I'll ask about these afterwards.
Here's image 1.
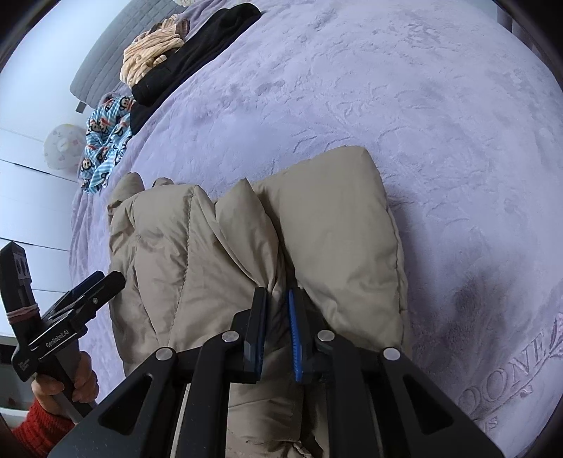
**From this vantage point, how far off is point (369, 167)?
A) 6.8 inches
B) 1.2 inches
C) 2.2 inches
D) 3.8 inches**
D)

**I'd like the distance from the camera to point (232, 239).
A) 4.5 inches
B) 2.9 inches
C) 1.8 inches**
A)

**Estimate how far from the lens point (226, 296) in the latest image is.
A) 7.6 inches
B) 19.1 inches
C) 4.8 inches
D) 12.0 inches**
C)

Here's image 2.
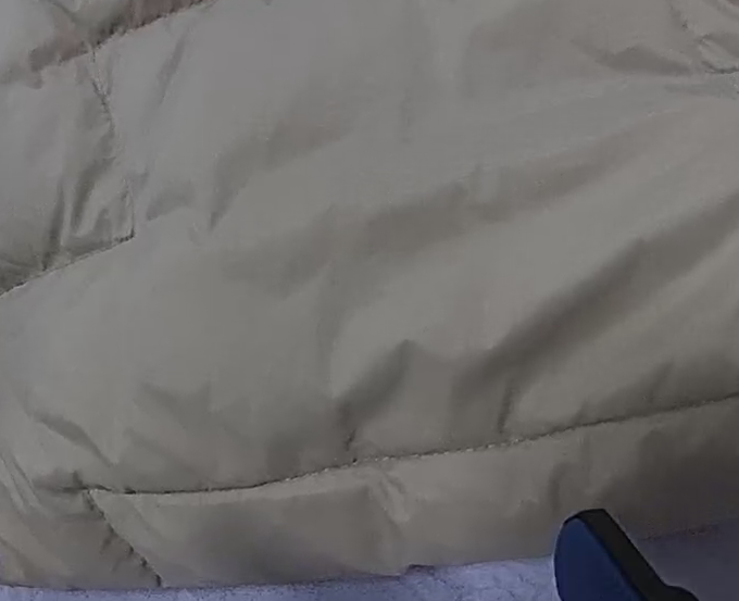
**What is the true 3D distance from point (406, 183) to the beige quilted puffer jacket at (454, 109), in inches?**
0.7 inches

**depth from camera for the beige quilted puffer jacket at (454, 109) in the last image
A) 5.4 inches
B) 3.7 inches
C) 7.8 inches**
A)

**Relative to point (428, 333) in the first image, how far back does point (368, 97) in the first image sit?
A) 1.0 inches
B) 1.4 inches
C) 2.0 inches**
C)

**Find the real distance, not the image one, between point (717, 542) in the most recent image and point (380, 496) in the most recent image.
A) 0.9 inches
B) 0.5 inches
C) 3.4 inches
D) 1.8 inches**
C)

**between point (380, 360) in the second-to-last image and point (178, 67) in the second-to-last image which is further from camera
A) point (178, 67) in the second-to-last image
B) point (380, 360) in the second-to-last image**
A)

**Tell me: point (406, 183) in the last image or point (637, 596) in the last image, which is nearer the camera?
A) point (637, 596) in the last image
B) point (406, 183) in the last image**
A)

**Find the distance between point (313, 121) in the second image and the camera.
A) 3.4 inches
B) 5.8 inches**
B)

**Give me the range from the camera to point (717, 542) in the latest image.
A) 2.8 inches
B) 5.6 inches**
B)

